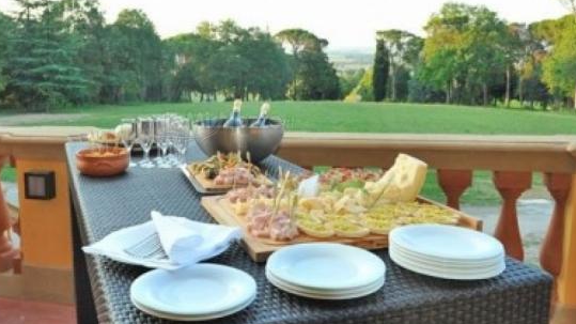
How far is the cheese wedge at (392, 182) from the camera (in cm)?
115.2
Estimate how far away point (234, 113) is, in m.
1.755
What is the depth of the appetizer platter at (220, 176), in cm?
142.2
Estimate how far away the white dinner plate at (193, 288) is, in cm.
70.2
